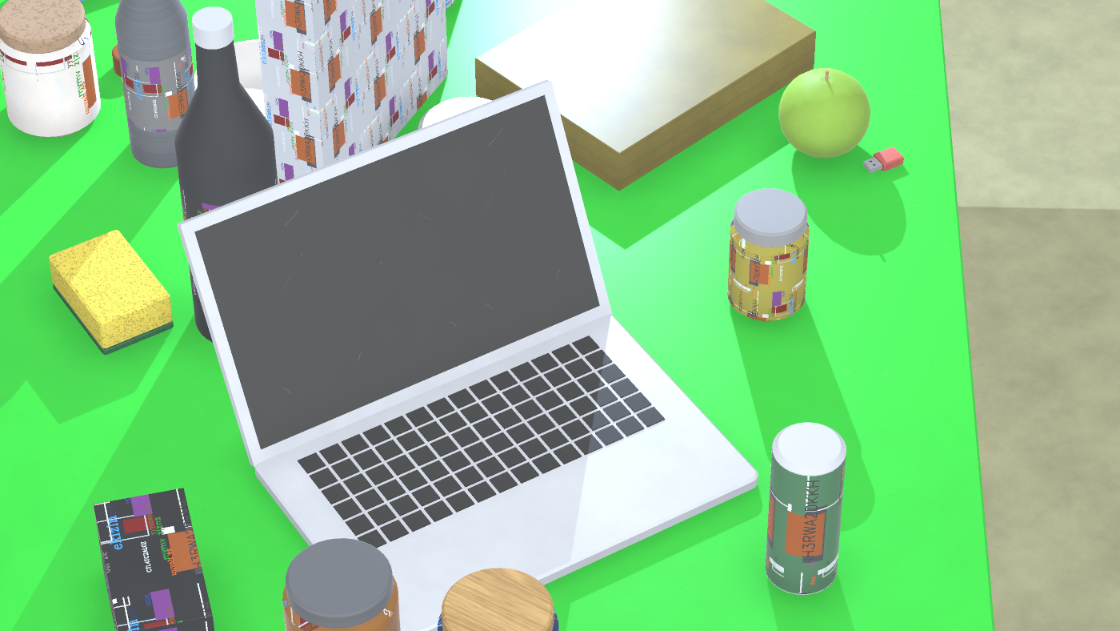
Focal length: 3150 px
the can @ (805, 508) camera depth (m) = 2.3
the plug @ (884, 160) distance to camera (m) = 2.7
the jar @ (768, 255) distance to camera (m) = 2.5
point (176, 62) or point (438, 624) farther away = point (176, 62)
